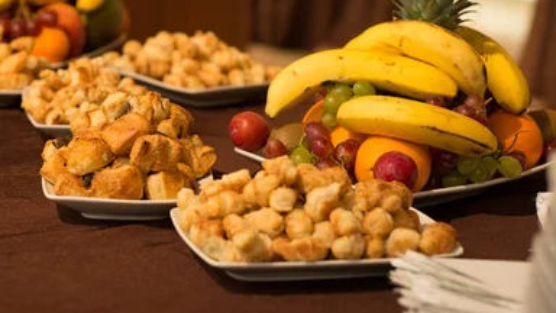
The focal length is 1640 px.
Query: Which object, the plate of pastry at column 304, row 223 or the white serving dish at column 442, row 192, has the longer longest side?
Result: When the plate of pastry at column 304, row 223 is compared to the white serving dish at column 442, row 192, the one with the greater longest dimension is the white serving dish.
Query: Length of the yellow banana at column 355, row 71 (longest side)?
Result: The object referred to as the yellow banana at column 355, row 71 is roughly 0.19 meters long.
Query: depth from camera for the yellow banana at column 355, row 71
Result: In camera coordinates, the yellow banana at column 355, row 71 has a depth of 1.68 meters.
